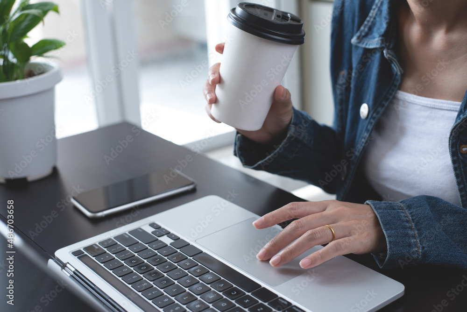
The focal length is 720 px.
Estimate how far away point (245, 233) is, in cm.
82.0
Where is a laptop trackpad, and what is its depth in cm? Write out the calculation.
Position in the image: (247, 250)
Endpoints: (199, 238), (304, 273)
Size in pixels = √((304 − 199)² + (273 − 238)²) = 111 px
True size ≈ 12.0 cm
Distance = focal length × true size ÷ size in pixels = 720 × 12.0 ÷ 111 = 77.8 cm
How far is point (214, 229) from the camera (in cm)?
82.9
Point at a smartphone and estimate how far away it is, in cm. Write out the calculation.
Position in the image: (132, 192)
Endpoints: (76, 206), (191, 178)
Size in pixels = √((191 − 76)² + (206 − 178)²) = 118 px
True size ≈ 15.2 cm
Distance = focal length × true size ÷ size in pixels = 720 × 15.2 ÷ 118 = 92.7 cm
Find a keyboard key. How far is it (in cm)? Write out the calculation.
Position in the image: (227, 272)
Endpoints: (184, 247), (258, 288)
Size in pixels = √((258 − 184)² + (288 − 247)²) = 85 px
True size ≈ 8.7 cm
Distance = focal length × true size ÷ size in pixels = 720 × 8.7 ÷ 85 = 73.7 cm
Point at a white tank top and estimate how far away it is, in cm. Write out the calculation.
Position in the image: (413, 149)
Endpoints: (405, 198), (420, 96)
Size in pixels = √((420 − 405)² + (198 − 96)²) = 103 px
True size ≈ 14.0 cm
Distance = focal length × true size ÷ size in pixels = 720 × 14.0 ÷ 103 = 97.9 cm
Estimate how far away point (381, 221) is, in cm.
78.9
